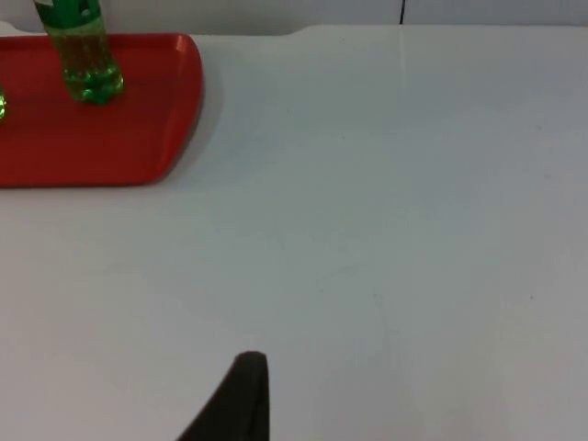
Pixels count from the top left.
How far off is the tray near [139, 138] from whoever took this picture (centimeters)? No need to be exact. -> 59
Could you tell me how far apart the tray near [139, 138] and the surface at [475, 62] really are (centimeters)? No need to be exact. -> 40
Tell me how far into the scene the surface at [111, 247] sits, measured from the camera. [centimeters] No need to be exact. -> 50
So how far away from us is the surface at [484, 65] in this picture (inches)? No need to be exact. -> 26
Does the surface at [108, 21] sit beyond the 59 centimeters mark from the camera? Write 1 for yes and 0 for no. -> 1
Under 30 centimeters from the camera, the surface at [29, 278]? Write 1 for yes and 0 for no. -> 0
